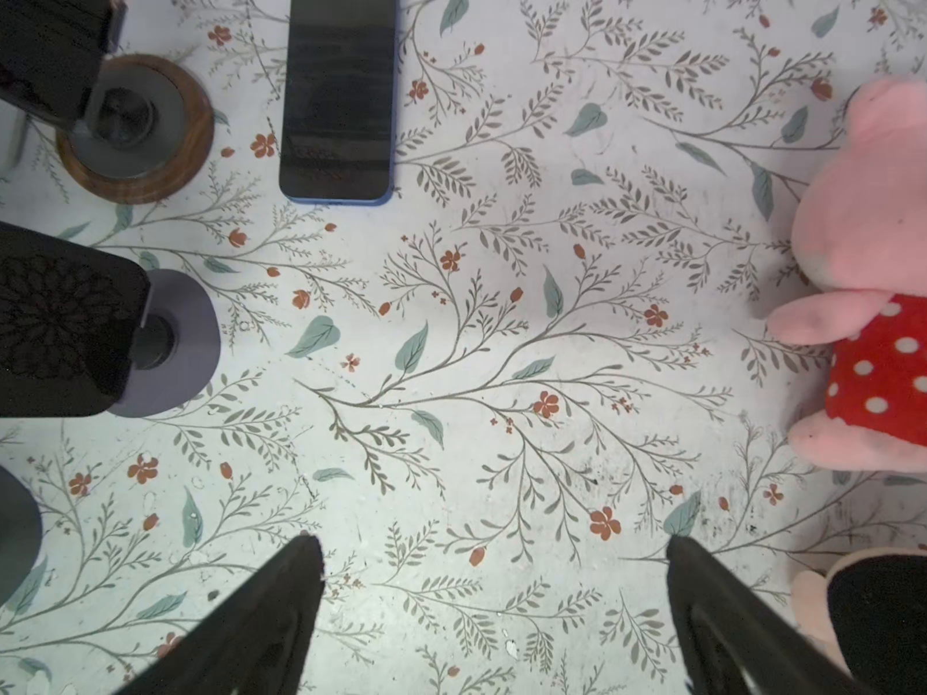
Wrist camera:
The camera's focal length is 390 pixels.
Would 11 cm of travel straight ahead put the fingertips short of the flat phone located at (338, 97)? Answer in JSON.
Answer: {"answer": true}
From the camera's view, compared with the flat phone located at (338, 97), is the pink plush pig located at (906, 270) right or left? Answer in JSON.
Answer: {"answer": "right"}
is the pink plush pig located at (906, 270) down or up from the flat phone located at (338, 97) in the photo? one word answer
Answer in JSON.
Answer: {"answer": "down"}
